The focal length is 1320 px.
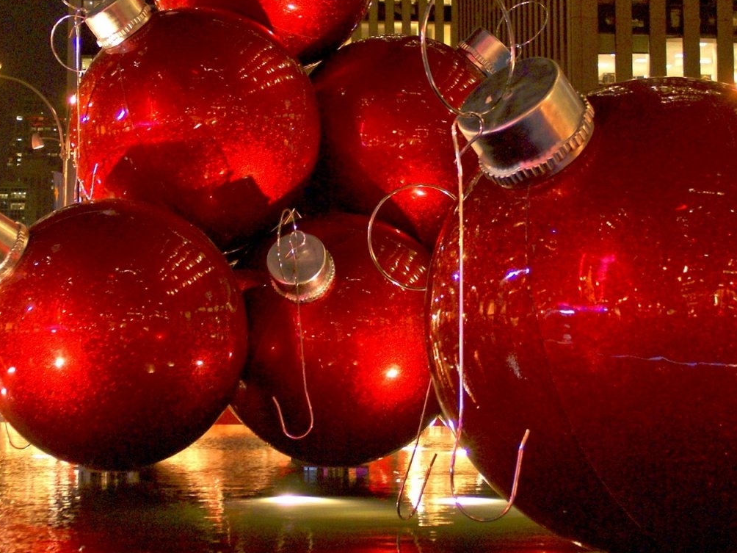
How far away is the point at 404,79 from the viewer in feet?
25.7

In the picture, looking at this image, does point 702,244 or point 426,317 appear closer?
point 702,244

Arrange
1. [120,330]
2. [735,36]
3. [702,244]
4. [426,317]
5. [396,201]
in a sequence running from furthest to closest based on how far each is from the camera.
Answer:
1. [735,36]
2. [396,201]
3. [120,330]
4. [426,317]
5. [702,244]

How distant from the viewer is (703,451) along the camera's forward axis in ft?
14.4

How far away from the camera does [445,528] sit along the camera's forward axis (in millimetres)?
6306

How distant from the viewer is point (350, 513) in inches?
269

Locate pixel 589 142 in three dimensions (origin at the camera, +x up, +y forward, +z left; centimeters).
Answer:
(46, 456, -75)

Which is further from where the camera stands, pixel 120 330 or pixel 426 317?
pixel 120 330

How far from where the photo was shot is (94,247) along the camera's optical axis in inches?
263

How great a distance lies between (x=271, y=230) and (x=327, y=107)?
0.82 metres

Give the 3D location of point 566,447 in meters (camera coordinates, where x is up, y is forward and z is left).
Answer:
(-0.57, 4.55, -0.66)

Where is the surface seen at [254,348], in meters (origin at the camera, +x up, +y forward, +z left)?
(-0.41, 7.63, 0.66)

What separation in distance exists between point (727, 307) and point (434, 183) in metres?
3.65

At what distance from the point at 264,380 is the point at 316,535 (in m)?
1.76

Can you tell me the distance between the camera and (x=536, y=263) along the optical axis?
4496 mm

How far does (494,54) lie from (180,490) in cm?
318

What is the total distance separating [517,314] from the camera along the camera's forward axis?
4.54m

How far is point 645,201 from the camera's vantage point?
4.42 metres

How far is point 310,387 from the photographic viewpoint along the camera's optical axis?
24.6ft

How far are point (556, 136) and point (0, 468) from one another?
6251 millimetres

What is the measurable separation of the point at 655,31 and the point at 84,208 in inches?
2019

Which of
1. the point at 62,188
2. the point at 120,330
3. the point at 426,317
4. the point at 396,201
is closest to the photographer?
the point at 426,317

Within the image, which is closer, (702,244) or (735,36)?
(702,244)
